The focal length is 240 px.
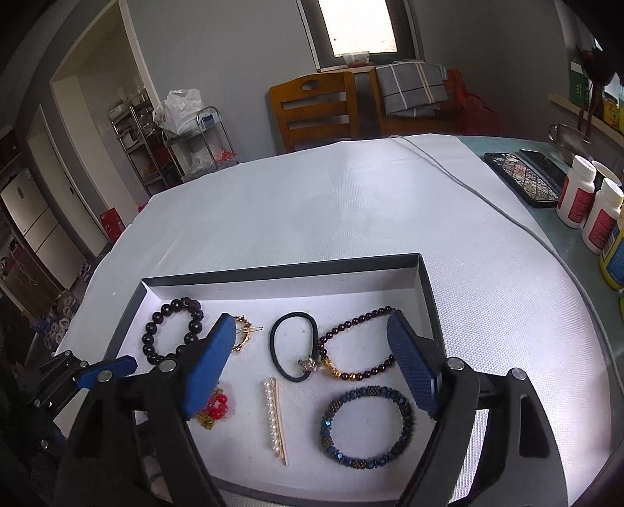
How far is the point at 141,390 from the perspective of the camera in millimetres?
60

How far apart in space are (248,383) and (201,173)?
1.11 m

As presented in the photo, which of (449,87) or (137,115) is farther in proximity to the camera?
(137,115)

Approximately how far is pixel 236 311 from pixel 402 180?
0.28 m

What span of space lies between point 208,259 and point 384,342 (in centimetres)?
23.6

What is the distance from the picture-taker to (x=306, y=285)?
7.95 inches

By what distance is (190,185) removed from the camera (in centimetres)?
52.6

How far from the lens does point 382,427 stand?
121 millimetres

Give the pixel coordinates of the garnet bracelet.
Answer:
(359, 343)

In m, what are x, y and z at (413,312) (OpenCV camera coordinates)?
(0.083, 0.045, 0.175)

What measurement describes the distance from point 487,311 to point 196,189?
561 millimetres

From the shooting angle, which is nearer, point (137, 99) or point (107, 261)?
point (107, 261)

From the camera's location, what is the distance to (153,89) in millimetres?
921

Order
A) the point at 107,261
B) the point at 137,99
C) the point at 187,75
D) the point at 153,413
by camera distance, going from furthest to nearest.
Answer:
the point at 137,99, the point at 187,75, the point at 107,261, the point at 153,413

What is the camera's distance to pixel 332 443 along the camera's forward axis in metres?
0.12

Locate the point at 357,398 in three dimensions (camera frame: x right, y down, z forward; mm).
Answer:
(33, 96, 139)

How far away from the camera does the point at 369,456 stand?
10.8cm

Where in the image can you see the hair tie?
[293,345]

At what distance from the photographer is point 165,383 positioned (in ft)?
0.20
